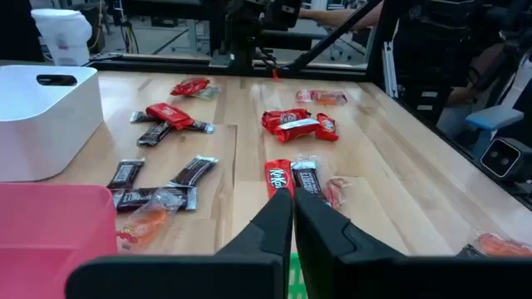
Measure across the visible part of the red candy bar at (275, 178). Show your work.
Physical size ~ 3.2 cm
Edges: (266, 180), (291, 177)
Size in the image = sqrt((291 - 266)**2 + (180 - 177)**2) = 25 px
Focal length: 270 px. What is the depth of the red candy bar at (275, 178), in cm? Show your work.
Distance from the camera = focal length * physical size / size in the image = 270 * 3.2 / 25 = 34.6 cm
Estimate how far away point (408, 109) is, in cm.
58.5
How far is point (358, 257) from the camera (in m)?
0.06
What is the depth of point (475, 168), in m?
0.40
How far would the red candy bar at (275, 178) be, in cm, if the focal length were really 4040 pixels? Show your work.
Distance from the camera = focal length * physical size / size in the image = 4040 * 3.2 / 25 = 517.1 cm
